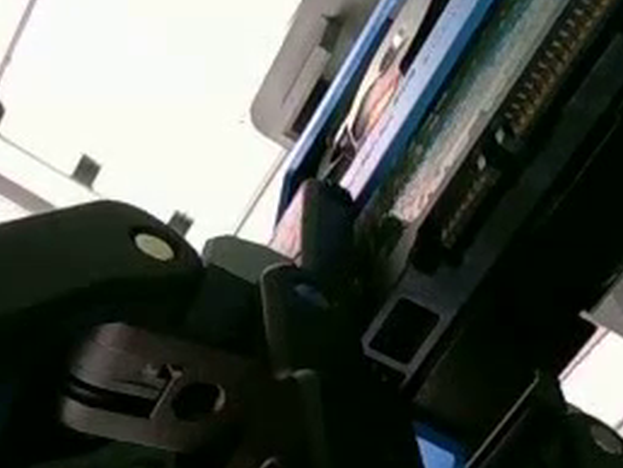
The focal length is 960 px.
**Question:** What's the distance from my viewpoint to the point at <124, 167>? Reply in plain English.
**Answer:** The point at <124, 167> sits about 365 mm away.

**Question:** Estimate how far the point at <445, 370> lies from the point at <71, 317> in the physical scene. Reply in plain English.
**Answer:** Somewhere around 56 mm.

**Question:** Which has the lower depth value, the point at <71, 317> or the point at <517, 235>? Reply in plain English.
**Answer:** The point at <71, 317>, by the look of it.

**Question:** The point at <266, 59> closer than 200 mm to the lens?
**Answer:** No

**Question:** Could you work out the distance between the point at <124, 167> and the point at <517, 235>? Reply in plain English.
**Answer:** My estimate is 259 mm.

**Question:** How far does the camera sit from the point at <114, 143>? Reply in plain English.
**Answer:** Maybe 362 mm.

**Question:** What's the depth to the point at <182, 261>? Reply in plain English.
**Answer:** 114 mm or so.

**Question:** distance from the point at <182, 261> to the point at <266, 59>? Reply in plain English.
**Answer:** Looks like 239 mm.

